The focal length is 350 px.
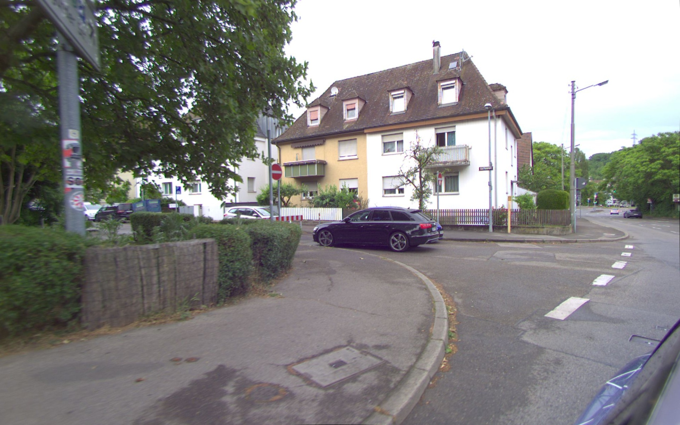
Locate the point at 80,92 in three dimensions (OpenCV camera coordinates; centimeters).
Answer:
(-286, -125, 395)

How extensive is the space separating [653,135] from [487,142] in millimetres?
48358

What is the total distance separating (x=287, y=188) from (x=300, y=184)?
390cm

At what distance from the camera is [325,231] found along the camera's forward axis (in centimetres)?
1339

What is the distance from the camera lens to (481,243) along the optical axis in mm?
14172

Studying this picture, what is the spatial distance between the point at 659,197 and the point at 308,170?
67.2 meters

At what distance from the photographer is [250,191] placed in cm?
3409

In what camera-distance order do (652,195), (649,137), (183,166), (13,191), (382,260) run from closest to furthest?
(183,166) < (382,260) < (13,191) < (649,137) < (652,195)

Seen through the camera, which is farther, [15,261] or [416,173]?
[416,173]

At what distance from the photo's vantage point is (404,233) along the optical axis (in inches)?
465

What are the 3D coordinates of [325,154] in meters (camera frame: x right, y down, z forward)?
(-0.79, -4.04, 27.64)

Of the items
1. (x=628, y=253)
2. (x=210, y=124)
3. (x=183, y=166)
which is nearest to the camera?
(x=210, y=124)

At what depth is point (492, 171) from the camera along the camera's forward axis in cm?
2125

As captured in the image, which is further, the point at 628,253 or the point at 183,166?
the point at 628,253

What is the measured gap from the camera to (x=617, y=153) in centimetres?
7262

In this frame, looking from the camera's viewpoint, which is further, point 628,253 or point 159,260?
point 628,253

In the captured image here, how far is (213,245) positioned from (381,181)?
21186mm

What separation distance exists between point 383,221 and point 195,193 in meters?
28.9

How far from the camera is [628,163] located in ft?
203

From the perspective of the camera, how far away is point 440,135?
26.5 meters

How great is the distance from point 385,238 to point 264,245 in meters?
6.85

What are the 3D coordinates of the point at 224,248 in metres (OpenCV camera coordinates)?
(-1.51, 0.52, 4.80)

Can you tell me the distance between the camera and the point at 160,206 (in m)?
29.6
